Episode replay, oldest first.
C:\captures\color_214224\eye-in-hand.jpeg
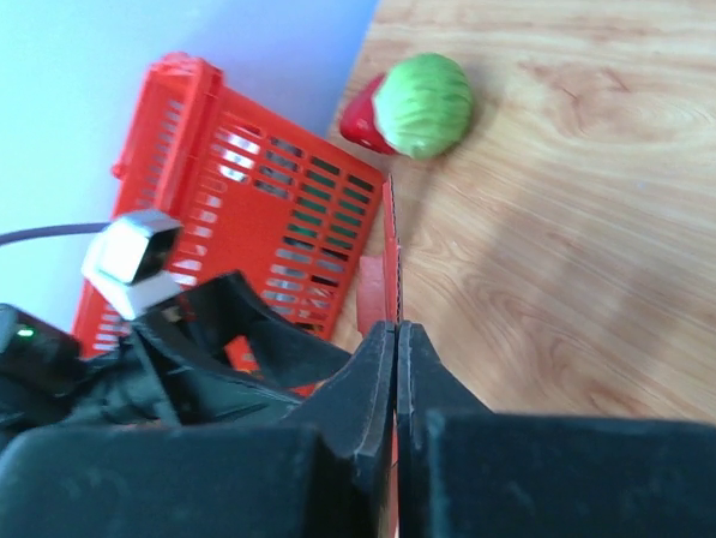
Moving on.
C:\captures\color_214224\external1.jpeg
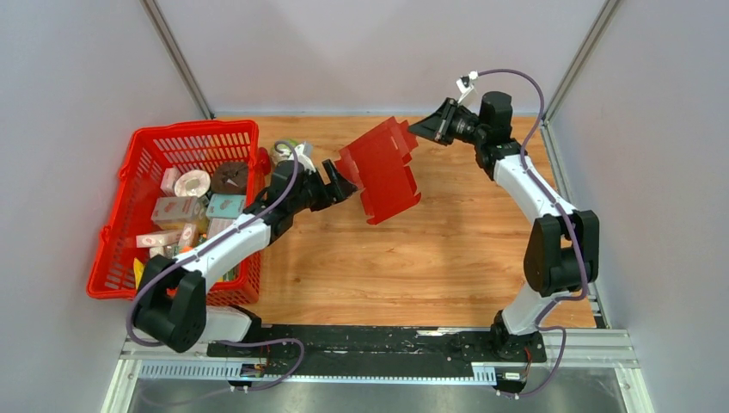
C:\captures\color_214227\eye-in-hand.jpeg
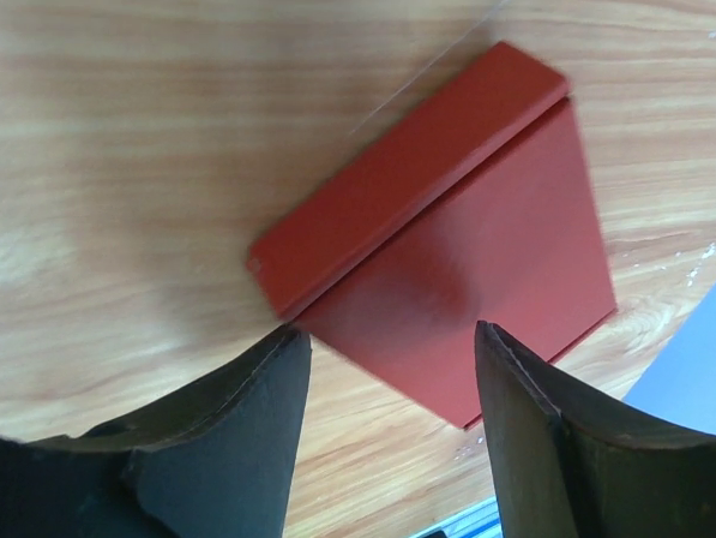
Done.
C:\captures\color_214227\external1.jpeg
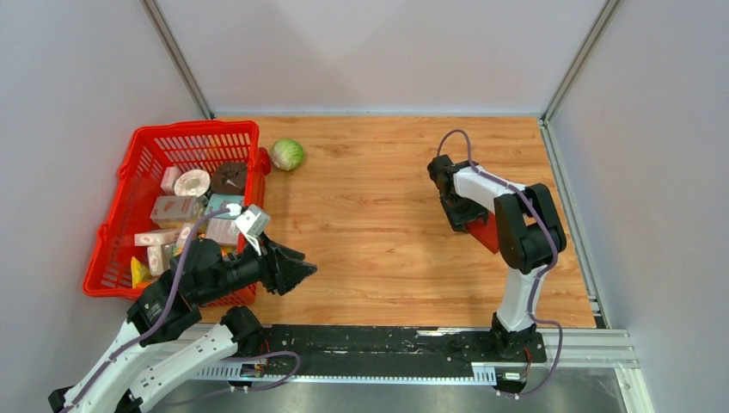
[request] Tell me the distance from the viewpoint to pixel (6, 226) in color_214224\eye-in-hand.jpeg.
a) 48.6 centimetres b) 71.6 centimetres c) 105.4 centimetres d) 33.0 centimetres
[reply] b
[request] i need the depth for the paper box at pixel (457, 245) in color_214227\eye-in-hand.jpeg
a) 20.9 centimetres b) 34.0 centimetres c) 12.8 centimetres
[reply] c
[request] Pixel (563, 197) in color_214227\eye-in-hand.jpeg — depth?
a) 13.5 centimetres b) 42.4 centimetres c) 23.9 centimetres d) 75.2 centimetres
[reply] a
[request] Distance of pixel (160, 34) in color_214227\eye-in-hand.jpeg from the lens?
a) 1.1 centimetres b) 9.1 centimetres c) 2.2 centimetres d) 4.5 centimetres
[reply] b
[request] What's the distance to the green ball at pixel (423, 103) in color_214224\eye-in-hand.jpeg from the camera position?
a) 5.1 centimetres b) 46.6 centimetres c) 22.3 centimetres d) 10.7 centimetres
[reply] b
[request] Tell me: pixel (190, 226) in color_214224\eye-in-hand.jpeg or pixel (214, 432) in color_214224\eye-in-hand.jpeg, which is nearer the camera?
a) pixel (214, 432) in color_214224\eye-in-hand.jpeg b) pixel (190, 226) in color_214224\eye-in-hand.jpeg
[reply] a
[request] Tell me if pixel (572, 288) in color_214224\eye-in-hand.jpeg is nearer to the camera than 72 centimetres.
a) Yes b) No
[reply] a
